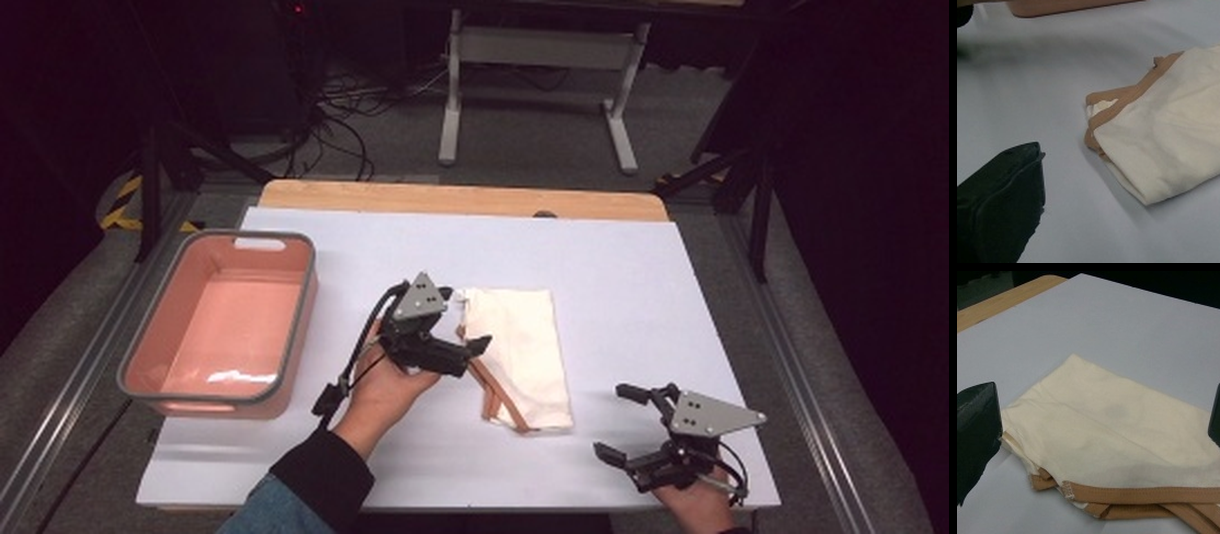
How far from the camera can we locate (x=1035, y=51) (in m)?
0.353

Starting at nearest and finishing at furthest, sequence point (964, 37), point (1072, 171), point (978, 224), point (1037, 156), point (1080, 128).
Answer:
point (978, 224) < point (1037, 156) < point (1072, 171) < point (1080, 128) < point (964, 37)

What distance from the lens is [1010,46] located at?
0.370 m

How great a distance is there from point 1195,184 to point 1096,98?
0.354ft

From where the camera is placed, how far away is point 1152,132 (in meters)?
0.190

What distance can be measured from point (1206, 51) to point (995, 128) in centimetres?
21.5

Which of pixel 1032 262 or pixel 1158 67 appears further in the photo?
pixel 1158 67

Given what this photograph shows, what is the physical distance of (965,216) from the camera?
2.51 inches

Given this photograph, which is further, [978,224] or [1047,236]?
[1047,236]

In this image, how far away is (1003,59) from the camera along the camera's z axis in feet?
1.126

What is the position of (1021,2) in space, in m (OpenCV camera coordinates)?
(-0.092, -0.184, 0.428)

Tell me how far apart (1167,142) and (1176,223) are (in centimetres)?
5.4

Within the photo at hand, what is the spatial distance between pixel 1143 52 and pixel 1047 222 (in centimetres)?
23.0

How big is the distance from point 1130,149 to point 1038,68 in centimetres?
17.8

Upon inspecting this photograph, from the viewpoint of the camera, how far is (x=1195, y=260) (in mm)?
132

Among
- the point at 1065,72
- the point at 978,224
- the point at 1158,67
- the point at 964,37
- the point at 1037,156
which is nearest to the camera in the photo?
the point at 978,224

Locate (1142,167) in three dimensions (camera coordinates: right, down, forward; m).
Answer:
(0.032, 0.021, 0.165)

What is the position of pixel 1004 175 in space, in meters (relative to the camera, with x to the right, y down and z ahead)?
(-0.021, 0.011, 0.077)

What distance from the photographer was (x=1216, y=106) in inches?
8.43

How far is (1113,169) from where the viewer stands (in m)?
0.185

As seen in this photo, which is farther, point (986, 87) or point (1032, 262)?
point (986, 87)

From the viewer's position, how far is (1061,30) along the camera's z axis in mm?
399

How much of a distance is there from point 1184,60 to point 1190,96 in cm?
6.1
